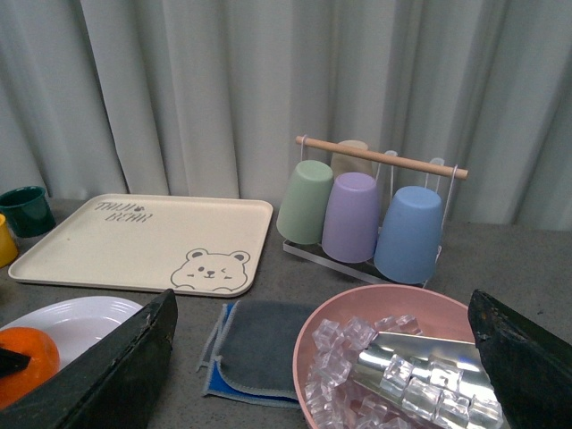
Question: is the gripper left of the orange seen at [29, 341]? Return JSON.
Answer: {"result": false}

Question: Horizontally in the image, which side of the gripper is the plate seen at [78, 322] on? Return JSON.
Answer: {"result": "left"}

